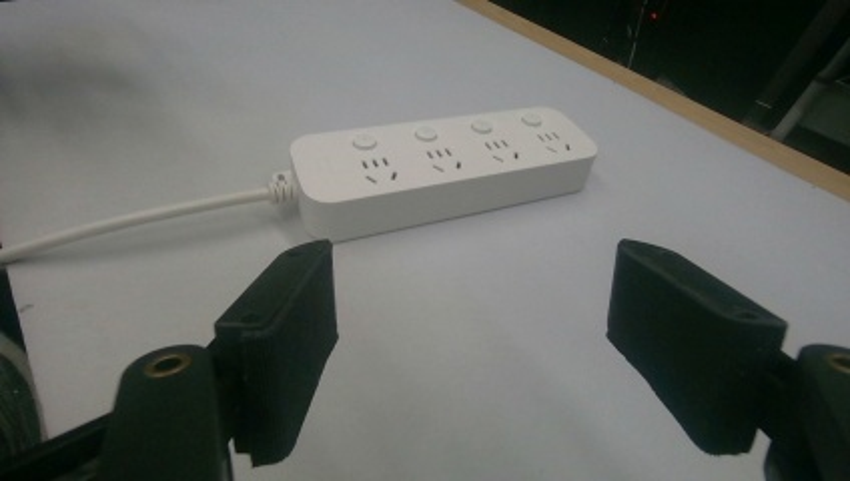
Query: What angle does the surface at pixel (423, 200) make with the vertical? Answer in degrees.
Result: 2 degrees
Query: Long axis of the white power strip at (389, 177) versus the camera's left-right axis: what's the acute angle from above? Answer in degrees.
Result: 23 degrees
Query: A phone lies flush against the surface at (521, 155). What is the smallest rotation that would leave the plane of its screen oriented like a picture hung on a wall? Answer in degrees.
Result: 89 degrees
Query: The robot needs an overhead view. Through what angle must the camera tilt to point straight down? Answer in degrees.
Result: 45 degrees
